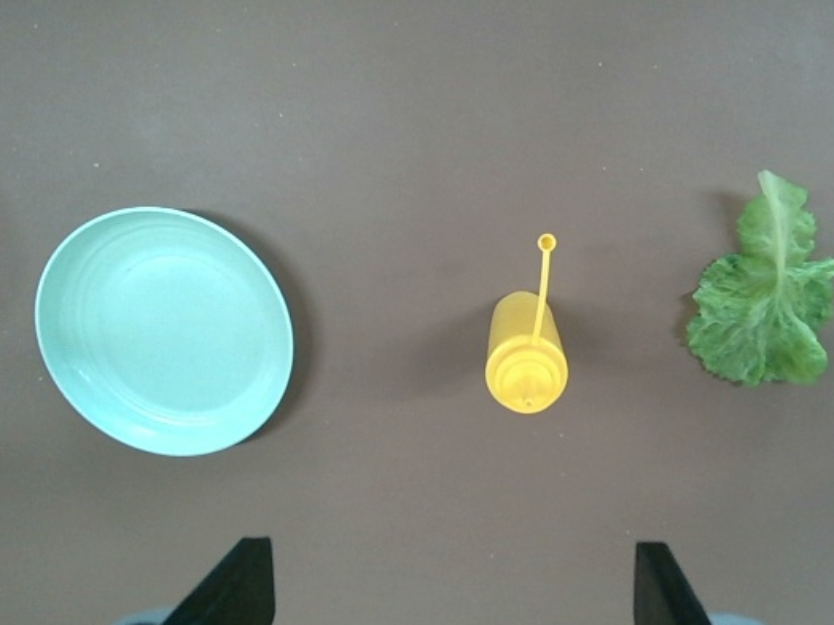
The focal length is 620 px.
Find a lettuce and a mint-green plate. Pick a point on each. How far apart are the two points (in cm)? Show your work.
Lettuce: pixel (763, 298), depth ≈ 46.5 cm
Mint-green plate: pixel (166, 325), depth ≈ 48.9 cm
Offset in the image plane ≈ 46.7 cm
Depth offset = 48.9 - 46.5 = 2.4 cm
Straight-line distance = √(offset in the image plane² + depth offset²) = √(46.7² + 2.4²) = 46.8 cm
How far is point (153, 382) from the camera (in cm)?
50.1
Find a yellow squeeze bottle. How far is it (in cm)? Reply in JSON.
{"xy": [526, 364], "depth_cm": 34.2}
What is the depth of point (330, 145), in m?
0.46
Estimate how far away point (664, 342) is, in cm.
49.5
